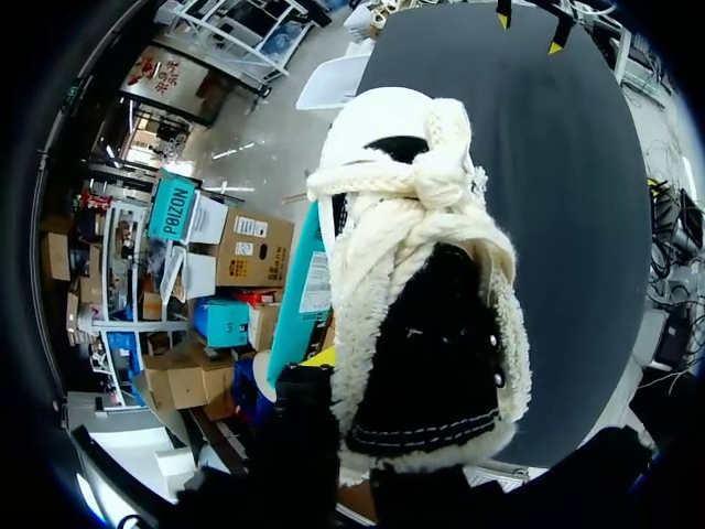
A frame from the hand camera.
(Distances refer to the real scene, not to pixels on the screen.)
> From the spot at pixel x=249, y=139, how far is the spot at pixel x=249, y=306?
Best guess: 6.6 ft.
> What is the Euclidean distance between the spot at pixel x=182, y=170 and the spot at pixel x=498, y=224?
It's about 15.4 ft.
> Camera distance of the spot at pixel x=182, y=170?
About 10.4 ft from the camera.
> For this image, determine the depth of the spot at pixel x=161, y=311.
Roughly 5.8 ft.
> What's the depth to the spot at pixel x=280, y=255?
Looks like 5.3 ft.
> What's the distance to the spot at pixel x=524, y=217 from the camera position?
I'd say 1.0 ft.
